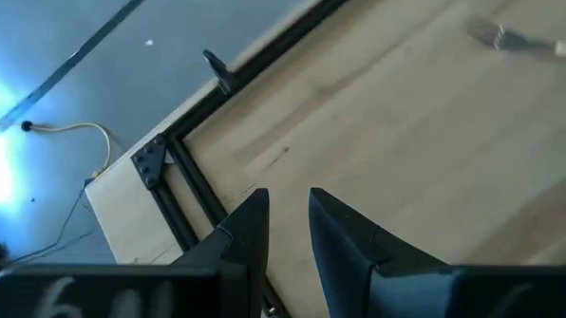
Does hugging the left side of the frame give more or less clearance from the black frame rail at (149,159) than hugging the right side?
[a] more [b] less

b

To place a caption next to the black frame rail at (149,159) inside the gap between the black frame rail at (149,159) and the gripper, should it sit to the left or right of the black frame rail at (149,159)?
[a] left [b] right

b

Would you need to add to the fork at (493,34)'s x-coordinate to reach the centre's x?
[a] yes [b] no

b

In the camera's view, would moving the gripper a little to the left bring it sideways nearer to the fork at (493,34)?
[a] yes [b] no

b

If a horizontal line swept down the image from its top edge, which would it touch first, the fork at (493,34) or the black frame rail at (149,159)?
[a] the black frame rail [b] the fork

b

